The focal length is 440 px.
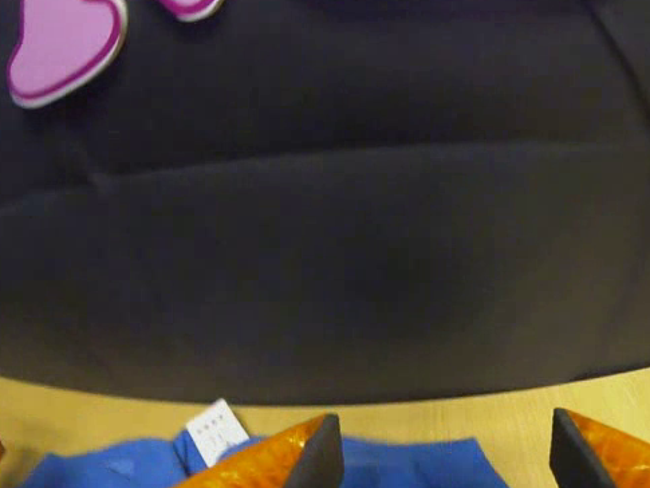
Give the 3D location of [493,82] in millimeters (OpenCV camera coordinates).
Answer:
(81, -95, 191)

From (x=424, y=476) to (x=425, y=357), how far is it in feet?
0.348

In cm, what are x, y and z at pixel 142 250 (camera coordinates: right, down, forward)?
(-13.5, 0.4, 29.5)

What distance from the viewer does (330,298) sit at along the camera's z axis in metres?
0.293

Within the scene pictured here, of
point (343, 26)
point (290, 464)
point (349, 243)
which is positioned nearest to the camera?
point (290, 464)

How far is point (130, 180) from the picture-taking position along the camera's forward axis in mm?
262

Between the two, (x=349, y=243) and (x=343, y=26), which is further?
(x=349, y=243)

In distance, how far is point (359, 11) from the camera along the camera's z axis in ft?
0.599

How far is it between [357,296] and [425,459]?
14.2 cm

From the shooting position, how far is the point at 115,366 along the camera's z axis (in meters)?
0.398

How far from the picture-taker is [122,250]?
299 millimetres

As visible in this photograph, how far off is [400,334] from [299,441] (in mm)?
187

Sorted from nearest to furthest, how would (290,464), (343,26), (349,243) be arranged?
1. (290,464)
2. (343,26)
3. (349,243)

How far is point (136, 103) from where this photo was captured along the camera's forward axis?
9.05 inches

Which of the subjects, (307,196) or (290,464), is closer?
(290,464)

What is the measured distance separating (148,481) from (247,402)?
0.457 feet

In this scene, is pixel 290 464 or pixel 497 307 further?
pixel 497 307

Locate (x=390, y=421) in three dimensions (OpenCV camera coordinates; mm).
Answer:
(47, 166, 323)

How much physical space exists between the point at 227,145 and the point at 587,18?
210 mm

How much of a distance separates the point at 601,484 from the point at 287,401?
33.5 cm

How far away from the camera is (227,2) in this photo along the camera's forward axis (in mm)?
188

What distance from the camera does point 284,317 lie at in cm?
31.1

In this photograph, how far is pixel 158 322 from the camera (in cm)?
34.0
